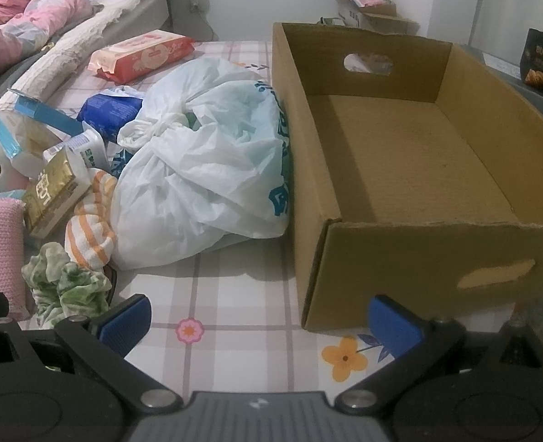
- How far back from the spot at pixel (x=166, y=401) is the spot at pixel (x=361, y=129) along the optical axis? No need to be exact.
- 378 millimeters
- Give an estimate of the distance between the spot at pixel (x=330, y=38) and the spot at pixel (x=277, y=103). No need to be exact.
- 243 millimeters
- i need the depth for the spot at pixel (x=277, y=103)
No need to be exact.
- 270 millimeters
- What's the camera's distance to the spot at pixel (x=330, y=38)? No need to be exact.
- 432 millimeters
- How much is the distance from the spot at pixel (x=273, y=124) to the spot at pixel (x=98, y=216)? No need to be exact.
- 164 millimeters
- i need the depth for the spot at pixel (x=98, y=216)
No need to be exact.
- 264 millimeters
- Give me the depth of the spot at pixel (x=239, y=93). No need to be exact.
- 276 millimeters
